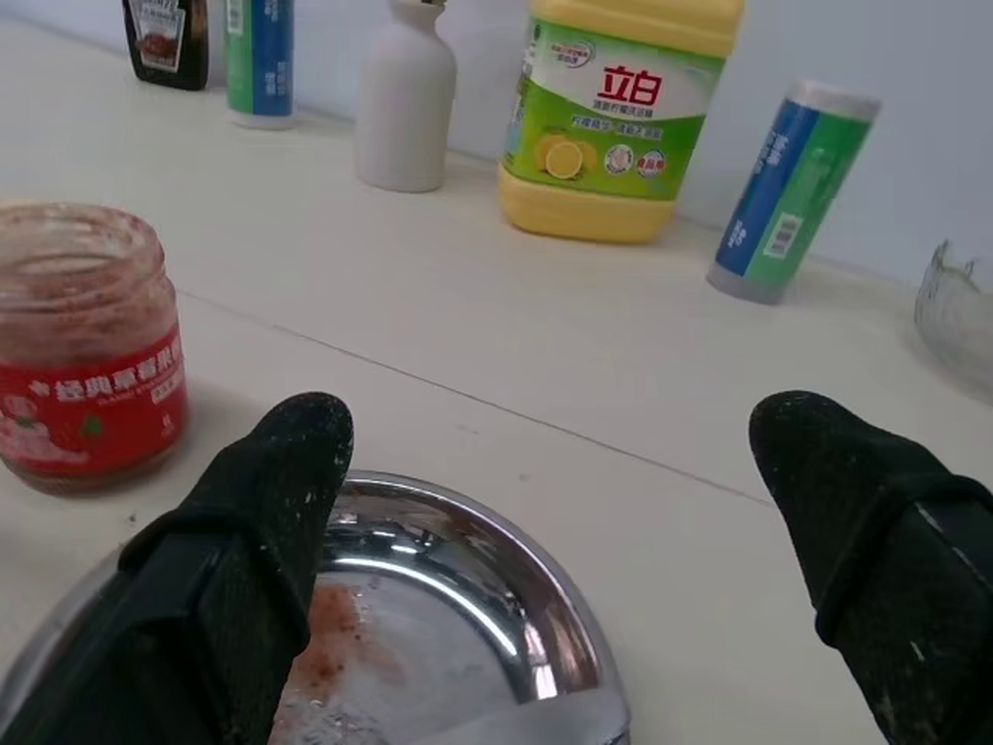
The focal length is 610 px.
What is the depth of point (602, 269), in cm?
46.0
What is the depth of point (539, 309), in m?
0.39
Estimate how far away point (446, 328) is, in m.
0.35
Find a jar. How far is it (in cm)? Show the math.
Position in the image: (95, 404)
Opposite edges: (93, 207), (93, 486)
Size in the image = 486 − 207 = 279 px
Physical size ≈ 9.6 cm
Depth = focal length × physical size / size in the image = 610 × 9.6 / 279 = 21.0 cm
